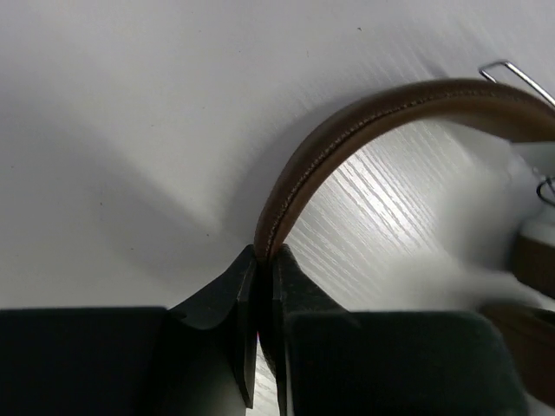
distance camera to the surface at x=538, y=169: 161 mm
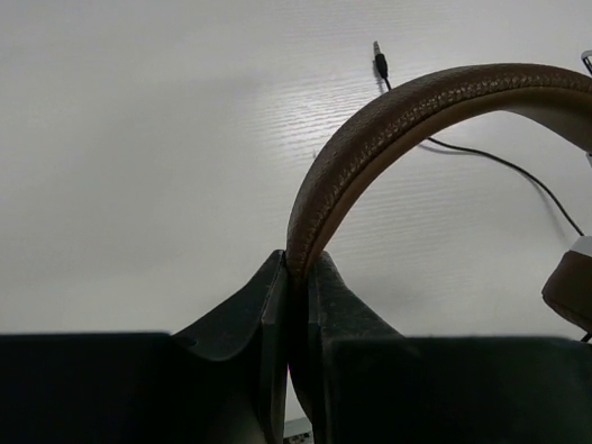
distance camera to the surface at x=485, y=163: 349 mm
